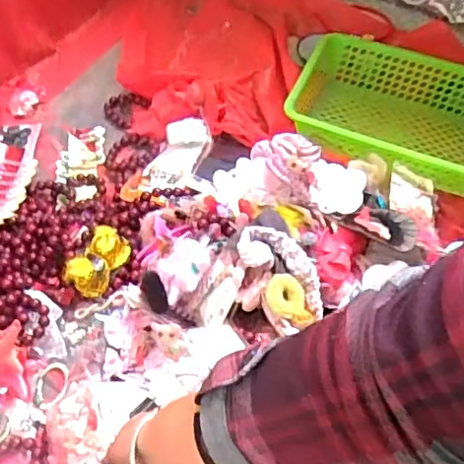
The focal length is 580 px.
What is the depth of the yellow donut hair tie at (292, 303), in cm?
66.3
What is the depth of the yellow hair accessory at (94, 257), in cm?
73.7
